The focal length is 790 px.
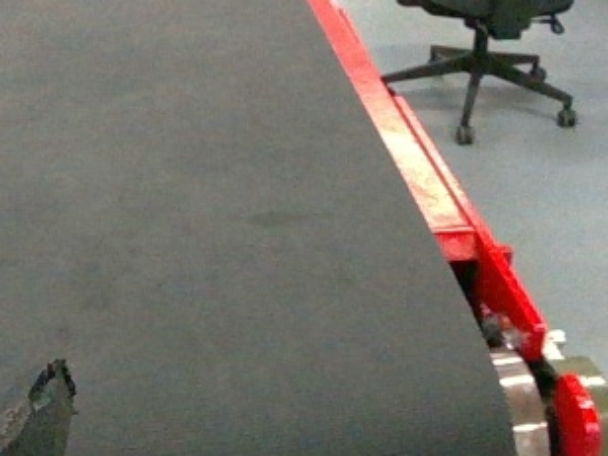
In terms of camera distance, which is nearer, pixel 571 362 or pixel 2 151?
pixel 571 362

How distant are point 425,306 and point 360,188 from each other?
14.4cm

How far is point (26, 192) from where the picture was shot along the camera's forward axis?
585 millimetres

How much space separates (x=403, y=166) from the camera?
62.6 centimetres

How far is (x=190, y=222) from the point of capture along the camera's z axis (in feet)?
1.813

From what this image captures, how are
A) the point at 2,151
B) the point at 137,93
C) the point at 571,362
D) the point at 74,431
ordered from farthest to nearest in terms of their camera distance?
the point at 137,93
the point at 2,151
the point at 571,362
the point at 74,431

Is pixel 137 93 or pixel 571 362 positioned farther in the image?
pixel 137 93

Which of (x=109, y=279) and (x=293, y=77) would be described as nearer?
(x=109, y=279)

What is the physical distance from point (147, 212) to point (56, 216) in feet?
0.205

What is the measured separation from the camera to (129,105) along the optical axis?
0.722 metres

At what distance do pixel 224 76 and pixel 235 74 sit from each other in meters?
0.013

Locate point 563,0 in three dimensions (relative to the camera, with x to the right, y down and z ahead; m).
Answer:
(0.770, -0.676, 2.325)

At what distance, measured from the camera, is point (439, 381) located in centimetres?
42.7

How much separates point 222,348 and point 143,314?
56 millimetres

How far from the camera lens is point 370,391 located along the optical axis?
420 mm

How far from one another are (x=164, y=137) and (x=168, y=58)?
0.615ft

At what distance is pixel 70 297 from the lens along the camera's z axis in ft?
1.578

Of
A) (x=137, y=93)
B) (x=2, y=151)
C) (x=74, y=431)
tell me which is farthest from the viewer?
(x=137, y=93)

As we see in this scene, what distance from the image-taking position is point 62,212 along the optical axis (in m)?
0.561

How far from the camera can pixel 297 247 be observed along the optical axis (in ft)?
1.728

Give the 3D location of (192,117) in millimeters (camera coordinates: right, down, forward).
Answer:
(-99, -98, 702)

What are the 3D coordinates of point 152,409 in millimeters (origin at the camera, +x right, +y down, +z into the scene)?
(-77, 92, 407)

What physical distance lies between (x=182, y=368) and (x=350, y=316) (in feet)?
0.335
